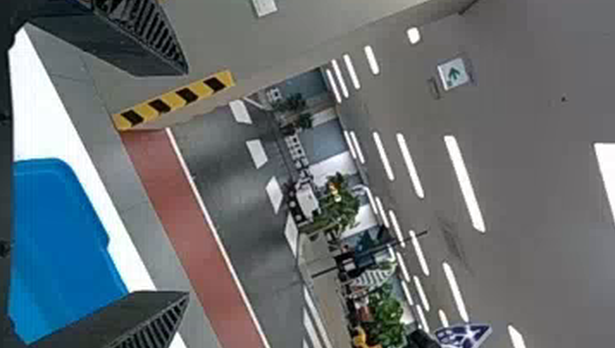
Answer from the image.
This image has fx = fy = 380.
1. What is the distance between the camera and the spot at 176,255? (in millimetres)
2540
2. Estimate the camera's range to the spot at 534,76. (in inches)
97.7
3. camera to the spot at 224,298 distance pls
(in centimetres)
310.4
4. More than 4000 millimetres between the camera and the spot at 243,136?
yes
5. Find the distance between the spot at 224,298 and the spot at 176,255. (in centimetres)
76.8
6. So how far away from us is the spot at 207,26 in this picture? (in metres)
2.366
